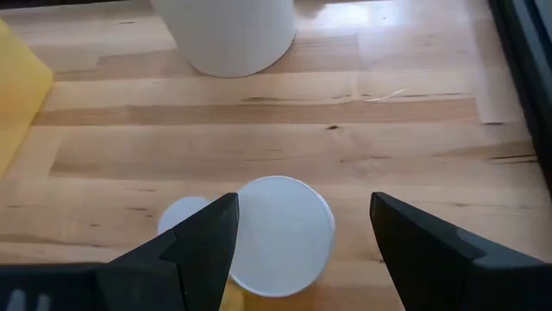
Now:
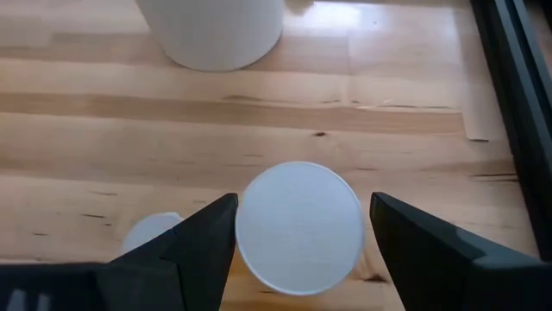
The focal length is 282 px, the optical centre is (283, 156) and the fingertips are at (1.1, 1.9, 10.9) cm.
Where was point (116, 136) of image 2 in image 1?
[151, 141]
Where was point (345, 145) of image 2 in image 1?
[358, 136]
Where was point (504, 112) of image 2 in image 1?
[520, 93]
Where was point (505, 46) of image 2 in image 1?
[518, 28]
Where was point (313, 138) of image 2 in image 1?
[327, 131]
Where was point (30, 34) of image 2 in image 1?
[81, 59]
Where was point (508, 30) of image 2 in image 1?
[521, 13]
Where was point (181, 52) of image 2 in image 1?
[203, 61]
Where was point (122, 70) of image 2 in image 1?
[154, 82]
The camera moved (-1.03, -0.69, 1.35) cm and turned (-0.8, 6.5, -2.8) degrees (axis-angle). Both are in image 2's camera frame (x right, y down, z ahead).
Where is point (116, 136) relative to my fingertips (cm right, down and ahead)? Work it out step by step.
In image 1: (151, 141)
Lens distortion: small
With the camera's turn undone = (151, 141) rotated by (0.8, -6.5, 2.8) degrees = (111, 128)
Parallax in y = 128 - 136 = -8 px, too small to triangulate
Estimated depth ~ 18.3 cm
Right of the camera ~ -11.0 cm
Down from the camera ~ -1.3 cm
Offset = (right, down, depth) - fingertips = (-11.0, -1.3, 18.3) - (1.1, 1.9, 10.9) = (-12.1, -3.2, 7.4) cm
Is that point where the fingertips would close? no
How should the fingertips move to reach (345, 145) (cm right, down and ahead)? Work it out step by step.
In image 1: (358, 136)
Lens distortion: small
With the camera's turn undone = (358, 136) rotated by (0.8, -6.5, 2.8) degrees = (326, 135)
Parallax in x = 326 - 345 = -19 px
Pixels from centre = 326 - 283 = 43 px
Depth = (focal length * move right - pixels from centre * move ahead) / parallax = (282 * (-1.03) - 43 * 1.35) / (-19) = (-290.46 - 58.05) / (-19) = -348.51 / (-19) = 18.3 cm
Right of the camera = (x - centre x) * depth / focal length = (345 - 283) * 18.3 / 282 = 4.0 cm
Down from the camera = (y - centre y) * depth / focal length = (145 - 156) * 18.3 / 282 = -0.7 cm
Offset = (right, down, depth) - fingertips = (4.0, -0.7, 18.3) - (1.1, 1.9, 10.9) = (2.9, -2.6, 7.4) cm
Is that point where the fingertips would close? no
